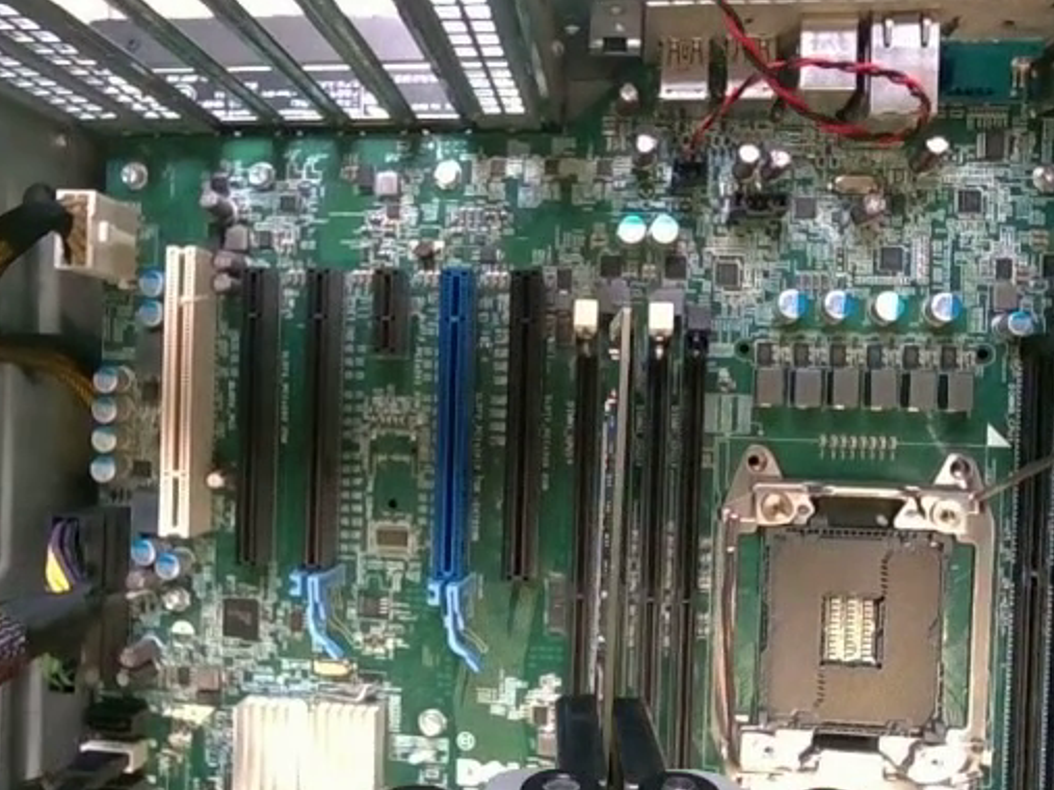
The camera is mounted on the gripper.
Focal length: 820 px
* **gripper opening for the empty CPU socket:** 2 inches
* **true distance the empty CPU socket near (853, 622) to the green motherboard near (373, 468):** 6 inches
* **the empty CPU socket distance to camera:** 9 inches
